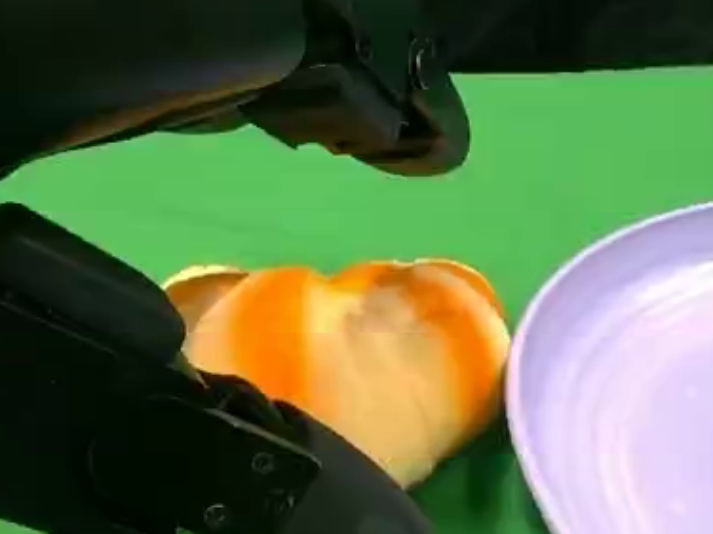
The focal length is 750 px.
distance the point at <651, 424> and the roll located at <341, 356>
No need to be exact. Straight line: 9 cm.
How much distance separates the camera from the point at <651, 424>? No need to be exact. Depth: 19 cm.
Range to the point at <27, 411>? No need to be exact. Around 8 cm.
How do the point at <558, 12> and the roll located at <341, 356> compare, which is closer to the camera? Looks like the roll located at <341, 356>.
